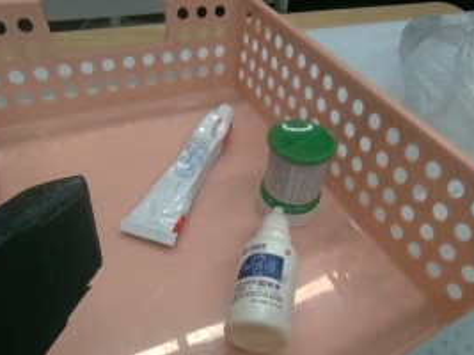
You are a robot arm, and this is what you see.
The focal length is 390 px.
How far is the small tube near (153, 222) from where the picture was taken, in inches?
8.7 in
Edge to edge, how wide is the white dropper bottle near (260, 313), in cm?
2.6 cm
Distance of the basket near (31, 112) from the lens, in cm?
27.4 cm
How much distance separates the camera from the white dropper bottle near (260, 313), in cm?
16.9 cm
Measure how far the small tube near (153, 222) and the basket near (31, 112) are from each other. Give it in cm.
14.1 cm
